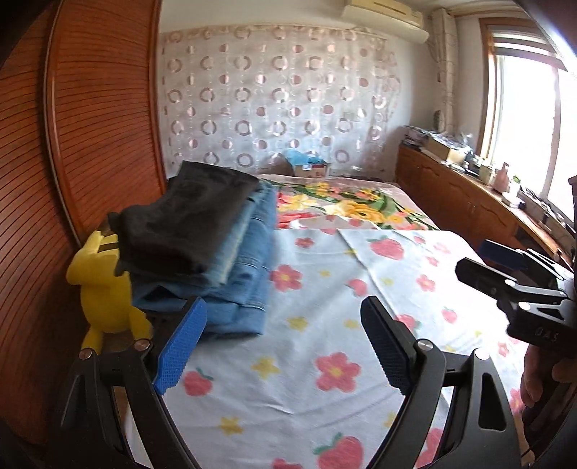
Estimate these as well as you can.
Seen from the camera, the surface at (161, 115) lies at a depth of 154.3 centimetres.
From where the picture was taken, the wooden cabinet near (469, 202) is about 115.7 centimetres away.
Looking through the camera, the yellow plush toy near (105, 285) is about 33.9 centimetres away.
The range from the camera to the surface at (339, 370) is 20.9 centimetres.
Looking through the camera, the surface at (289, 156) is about 188.8 centimetres away.
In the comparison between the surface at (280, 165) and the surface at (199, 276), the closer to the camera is the surface at (199, 276).
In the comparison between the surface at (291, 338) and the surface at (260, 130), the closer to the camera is the surface at (291, 338).
